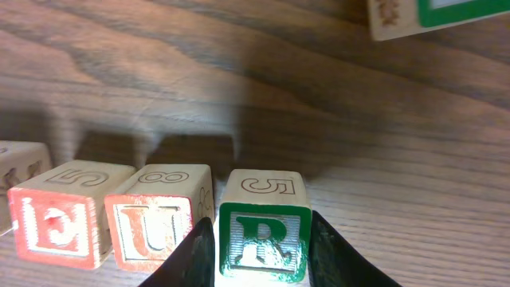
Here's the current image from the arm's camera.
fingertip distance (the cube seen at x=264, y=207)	2.0 cm.
